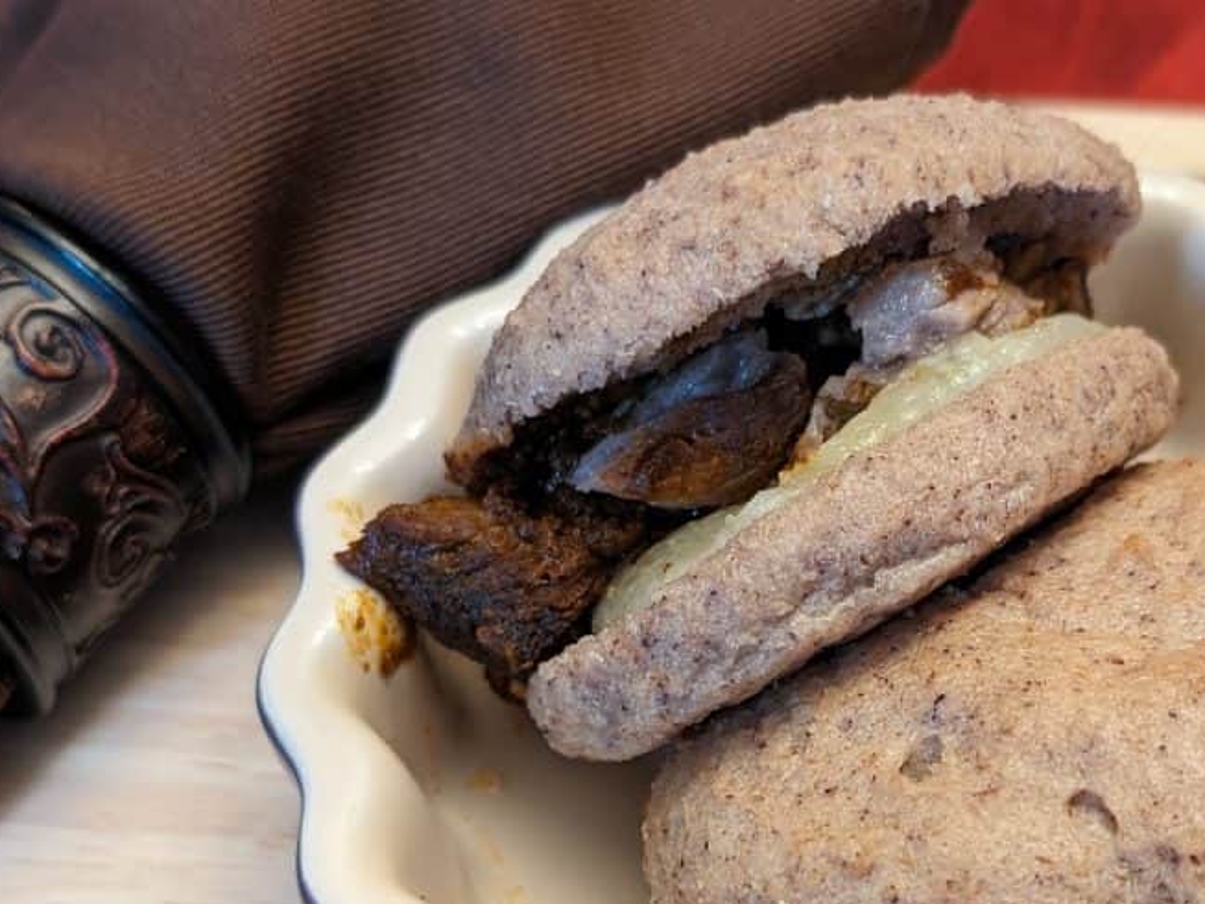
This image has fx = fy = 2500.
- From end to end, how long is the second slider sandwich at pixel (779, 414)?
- ~8.2 centimetres
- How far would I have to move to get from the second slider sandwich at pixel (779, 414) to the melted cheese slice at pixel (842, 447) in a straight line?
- ~0.9 centimetres
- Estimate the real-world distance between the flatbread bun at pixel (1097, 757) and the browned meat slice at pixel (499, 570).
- ~6.4 centimetres
